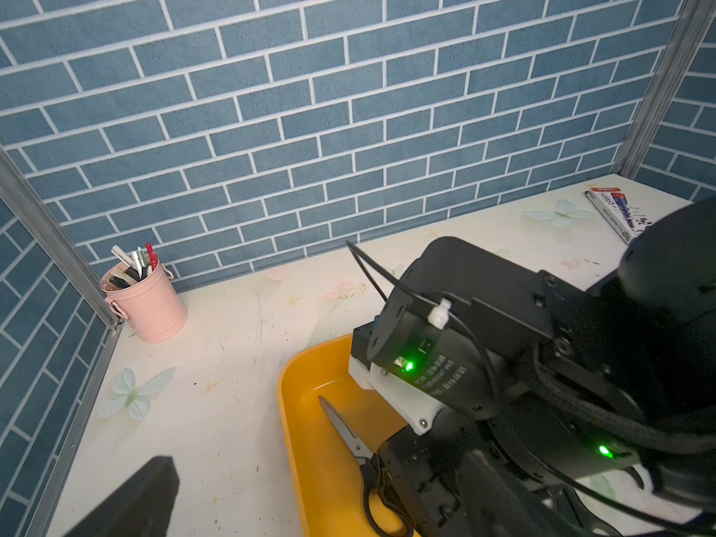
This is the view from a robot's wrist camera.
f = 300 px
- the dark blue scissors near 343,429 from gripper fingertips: 0.279 meters
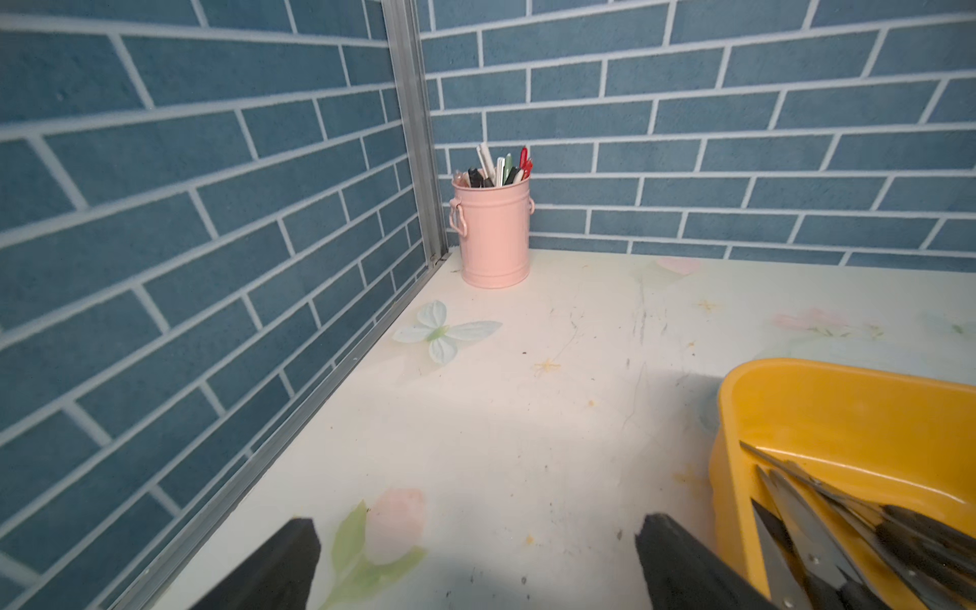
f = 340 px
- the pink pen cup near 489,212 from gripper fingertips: 0.344 meters
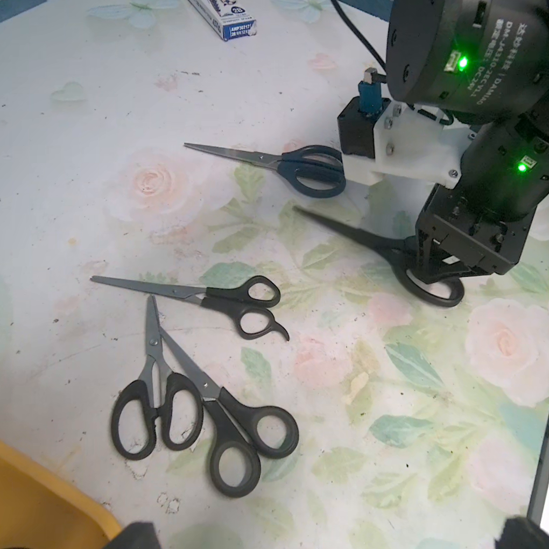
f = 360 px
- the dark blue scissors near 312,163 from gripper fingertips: 0.330 meters
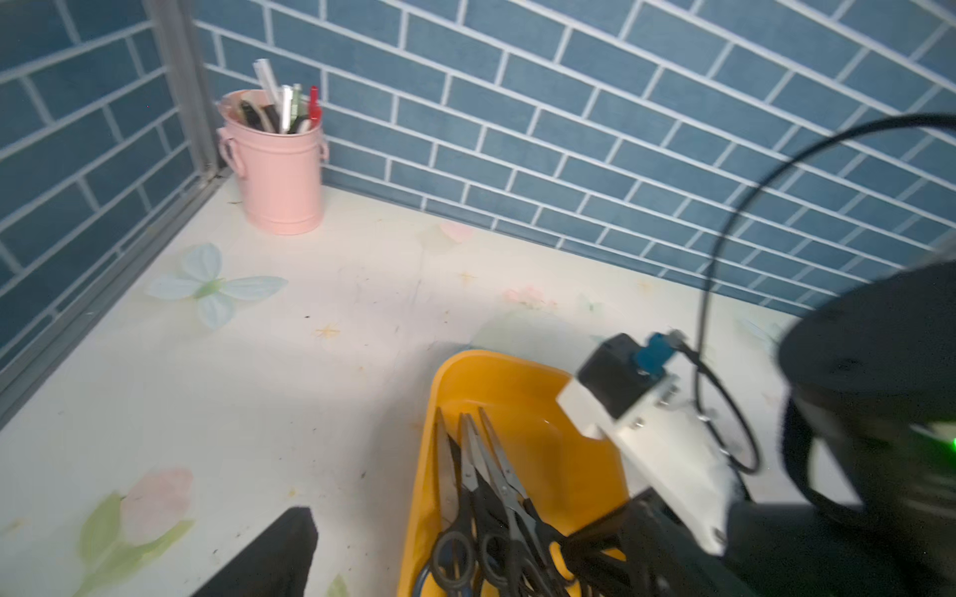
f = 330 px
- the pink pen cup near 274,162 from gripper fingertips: 0.395 meters
